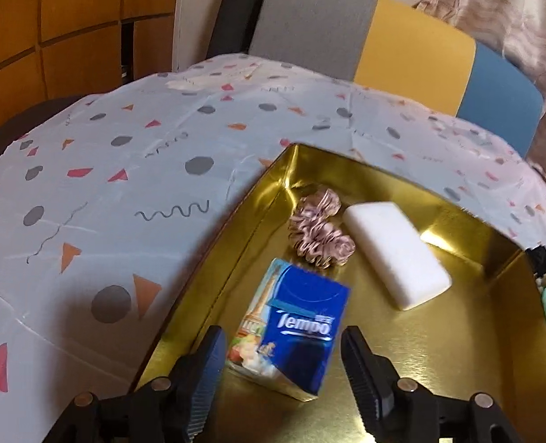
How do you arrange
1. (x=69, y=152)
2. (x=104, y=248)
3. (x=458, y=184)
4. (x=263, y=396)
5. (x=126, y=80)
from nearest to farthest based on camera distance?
1. (x=263, y=396)
2. (x=104, y=248)
3. (x=69, y=152)
4. (x=458, y=184)
5. (x=126, y=80)

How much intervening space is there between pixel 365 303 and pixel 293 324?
7.4 centimetres

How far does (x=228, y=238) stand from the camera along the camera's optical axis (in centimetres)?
16.0

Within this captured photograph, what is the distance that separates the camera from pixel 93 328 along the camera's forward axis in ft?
0.47

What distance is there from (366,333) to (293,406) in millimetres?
72

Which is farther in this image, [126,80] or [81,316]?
[126,80]

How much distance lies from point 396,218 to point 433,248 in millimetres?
68

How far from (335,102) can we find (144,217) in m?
0.43

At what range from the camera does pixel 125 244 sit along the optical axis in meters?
0.20

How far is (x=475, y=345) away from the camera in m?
0.17

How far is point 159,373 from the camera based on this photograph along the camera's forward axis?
101 millimetres

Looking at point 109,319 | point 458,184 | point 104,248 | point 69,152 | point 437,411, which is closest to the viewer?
point 437,411

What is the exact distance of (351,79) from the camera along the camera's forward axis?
0.82 meters

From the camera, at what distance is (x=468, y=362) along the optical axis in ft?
0.51

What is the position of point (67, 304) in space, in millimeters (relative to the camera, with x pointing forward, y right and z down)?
(151, -152, 54)

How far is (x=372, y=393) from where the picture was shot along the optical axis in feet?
0.22

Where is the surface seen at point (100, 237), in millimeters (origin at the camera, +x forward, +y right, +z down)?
(200, -148, 9)

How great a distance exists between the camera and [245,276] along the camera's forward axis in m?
0.19

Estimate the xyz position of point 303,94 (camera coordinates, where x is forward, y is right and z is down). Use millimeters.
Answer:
(492, 57, -252)

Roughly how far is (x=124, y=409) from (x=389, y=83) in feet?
3.28

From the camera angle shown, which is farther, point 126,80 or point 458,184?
point 126,80

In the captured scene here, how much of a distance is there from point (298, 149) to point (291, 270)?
121 millimetres

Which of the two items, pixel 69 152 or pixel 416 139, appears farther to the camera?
pixel 416 139
